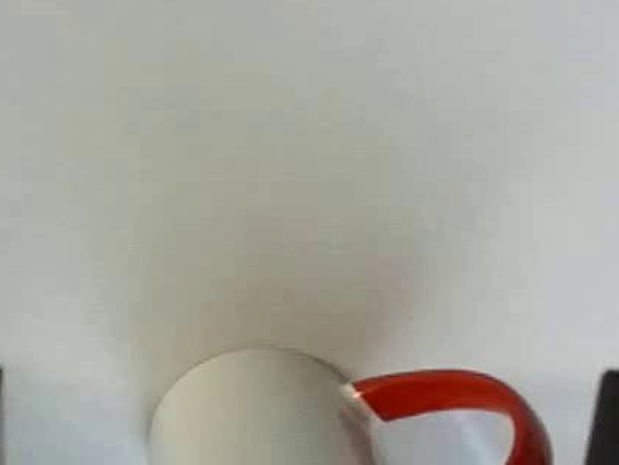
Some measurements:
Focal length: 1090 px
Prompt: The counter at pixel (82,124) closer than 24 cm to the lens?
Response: nope

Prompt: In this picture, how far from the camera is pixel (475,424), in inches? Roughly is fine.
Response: 15 in

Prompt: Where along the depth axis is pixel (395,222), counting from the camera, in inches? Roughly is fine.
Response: 14 in

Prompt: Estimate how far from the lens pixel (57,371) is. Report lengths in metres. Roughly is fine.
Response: 0.36 m

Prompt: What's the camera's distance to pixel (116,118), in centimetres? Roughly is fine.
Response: 33 cm

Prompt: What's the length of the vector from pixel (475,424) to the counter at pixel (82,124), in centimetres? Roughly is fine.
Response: 17 cm

